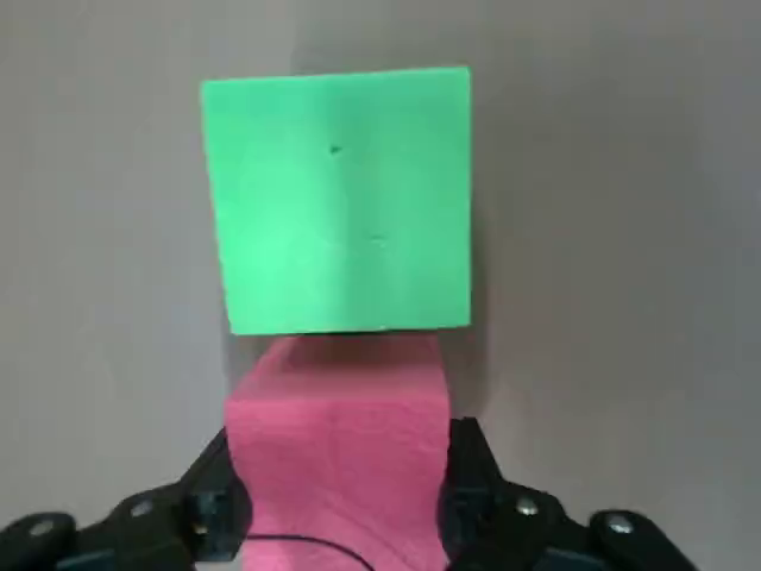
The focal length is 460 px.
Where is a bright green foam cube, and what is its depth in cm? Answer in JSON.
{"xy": [339, 173], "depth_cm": 10.7}
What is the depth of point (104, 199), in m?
0.16
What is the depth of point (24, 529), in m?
0.09
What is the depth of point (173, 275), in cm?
16.9
